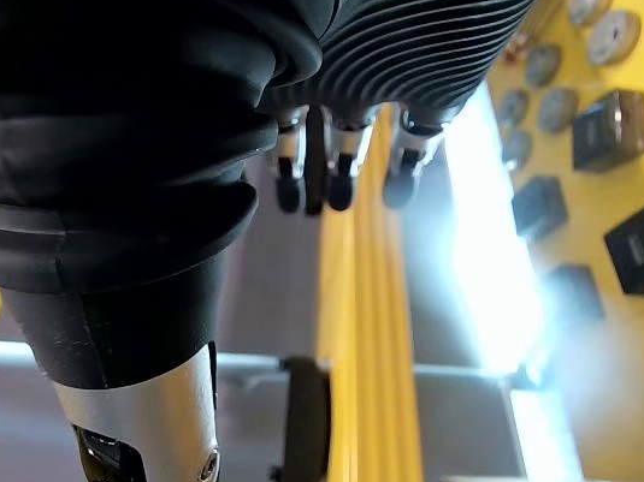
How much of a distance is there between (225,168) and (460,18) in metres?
0.061

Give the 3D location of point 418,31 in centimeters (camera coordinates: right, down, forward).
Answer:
(2.1, -4.6, 8.3)

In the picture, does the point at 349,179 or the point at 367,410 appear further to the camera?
the point at 367,410

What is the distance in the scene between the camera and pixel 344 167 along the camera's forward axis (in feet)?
0.560

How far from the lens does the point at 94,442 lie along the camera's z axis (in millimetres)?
81

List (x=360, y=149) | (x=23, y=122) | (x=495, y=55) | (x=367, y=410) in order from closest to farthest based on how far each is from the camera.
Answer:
(x=23, y=122) < (x=495, y=55) < (x=360, y=149) < (x=367, y=410)

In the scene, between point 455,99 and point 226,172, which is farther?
point 455,99

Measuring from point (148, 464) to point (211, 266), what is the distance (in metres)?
0.059

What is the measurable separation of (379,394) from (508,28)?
336 millimetres

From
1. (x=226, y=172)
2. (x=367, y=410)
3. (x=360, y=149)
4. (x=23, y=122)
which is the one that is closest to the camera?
(x=23, y=122)

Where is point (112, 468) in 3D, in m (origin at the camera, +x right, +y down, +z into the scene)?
(-0.052, 0.057, 0.086)

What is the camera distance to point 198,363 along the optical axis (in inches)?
3.22

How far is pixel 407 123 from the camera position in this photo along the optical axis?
0.138m

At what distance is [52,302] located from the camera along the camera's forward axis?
0.060 m

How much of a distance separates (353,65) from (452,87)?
3.1 centimetres

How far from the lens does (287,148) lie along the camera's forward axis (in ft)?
0.497

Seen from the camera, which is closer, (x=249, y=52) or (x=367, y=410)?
(x=249, y=52)

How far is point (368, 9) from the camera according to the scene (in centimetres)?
7.3

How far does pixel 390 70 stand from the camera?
0.308ft

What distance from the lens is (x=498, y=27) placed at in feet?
0.283

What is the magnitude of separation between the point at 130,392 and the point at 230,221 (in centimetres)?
4.4

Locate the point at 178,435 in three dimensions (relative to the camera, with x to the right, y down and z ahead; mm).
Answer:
(-36, 50, 89)
